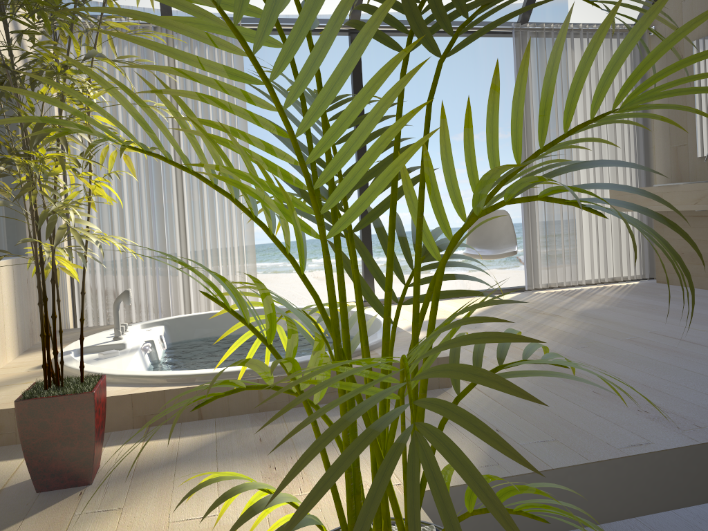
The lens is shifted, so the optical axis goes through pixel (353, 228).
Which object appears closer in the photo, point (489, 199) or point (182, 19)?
point (182, 19)

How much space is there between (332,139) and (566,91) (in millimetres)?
4615

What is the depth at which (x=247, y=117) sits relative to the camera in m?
0.66

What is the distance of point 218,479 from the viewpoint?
78 cm

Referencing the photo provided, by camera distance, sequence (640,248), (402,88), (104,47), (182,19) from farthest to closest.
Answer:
(640,248) > (104,47) > (182,19) > (402,88)

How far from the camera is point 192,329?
144 inches

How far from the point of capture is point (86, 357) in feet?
9.14

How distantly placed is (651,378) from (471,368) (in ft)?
7.22

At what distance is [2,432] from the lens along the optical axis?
2.06 m

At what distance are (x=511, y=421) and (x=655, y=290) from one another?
122 inches

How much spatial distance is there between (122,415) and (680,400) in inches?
76.5

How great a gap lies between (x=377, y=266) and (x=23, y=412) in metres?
1.20

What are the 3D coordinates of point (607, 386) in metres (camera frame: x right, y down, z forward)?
(0.96, 0.60, 2.33)

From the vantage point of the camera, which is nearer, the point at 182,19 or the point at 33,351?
the point at 182,19

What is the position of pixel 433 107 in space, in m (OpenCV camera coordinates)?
(1.96, -2.97, 15.01)

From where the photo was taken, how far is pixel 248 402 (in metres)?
2.24

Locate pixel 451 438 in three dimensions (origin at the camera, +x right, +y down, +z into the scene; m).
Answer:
(0.30, 0.65, 1.90)

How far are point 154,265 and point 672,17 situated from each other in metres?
4.34

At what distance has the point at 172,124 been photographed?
420cm

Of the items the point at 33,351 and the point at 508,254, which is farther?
the point at 508,254

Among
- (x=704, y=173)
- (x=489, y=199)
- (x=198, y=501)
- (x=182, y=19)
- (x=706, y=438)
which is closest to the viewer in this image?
(x=182, y=19)

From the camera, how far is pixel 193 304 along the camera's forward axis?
4243 millimetres

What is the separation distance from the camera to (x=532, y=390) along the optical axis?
2322 mm
